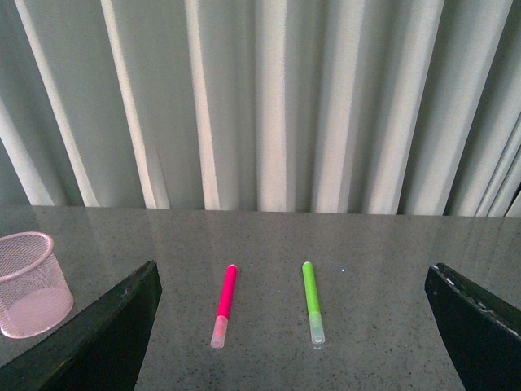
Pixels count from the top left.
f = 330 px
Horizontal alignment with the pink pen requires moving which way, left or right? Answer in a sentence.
For the pink pen, it's left.
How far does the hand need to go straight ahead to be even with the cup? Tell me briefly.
18.9 centimetres in the pointing direction.
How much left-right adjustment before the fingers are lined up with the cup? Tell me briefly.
27.2 centimetres left, roughly.
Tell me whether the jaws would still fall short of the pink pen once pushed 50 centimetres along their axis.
Nope.
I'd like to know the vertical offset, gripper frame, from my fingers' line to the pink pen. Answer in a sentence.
It's 26.3 centimetres down.
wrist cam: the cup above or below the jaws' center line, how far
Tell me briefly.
Target offset 19.7 centimetres down.
